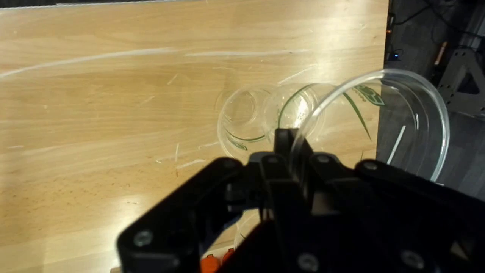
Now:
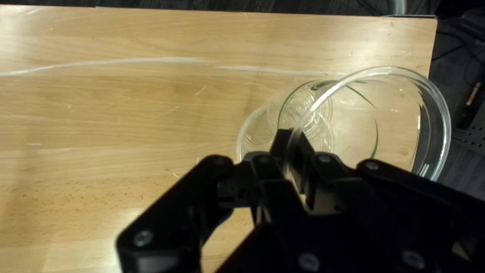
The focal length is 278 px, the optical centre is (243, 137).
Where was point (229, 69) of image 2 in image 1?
[197, 56]
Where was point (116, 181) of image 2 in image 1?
[103, 173]
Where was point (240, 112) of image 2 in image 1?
[213, 96]
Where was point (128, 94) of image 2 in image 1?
[102, 89]
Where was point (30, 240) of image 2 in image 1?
[27, 236]
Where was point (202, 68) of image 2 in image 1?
[171, 57]
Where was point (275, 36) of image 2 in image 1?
[238, 20]
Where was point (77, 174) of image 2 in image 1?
[64, 171]
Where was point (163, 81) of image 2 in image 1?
[135, 74]
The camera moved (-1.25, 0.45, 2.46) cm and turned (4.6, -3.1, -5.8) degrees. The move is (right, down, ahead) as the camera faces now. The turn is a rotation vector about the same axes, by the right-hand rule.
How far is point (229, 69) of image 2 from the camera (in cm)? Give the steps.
Same point in image 1: (197, 56)
Lens distortion: small
With the camera's turn undone = (197, 56) rotated by (-4.6, 3.1, 5.8) degrees = (220, 77)
Disparity in x = 220 - 229 = -9 px, too small to triangulate
Depth by eye ≈ 34.6 cm
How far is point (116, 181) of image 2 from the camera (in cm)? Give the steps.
Same point in image 1: (103, 173)
Lens distortion: small
With the camera's turn undone = (103, 173) rotated by (-4.6, 3.1, 5.8) degrees = (116, 181)
Disparity in x = 116 - 116 = 0 px, too small to triangulate
Depth by eye ≈ 35.5 cm
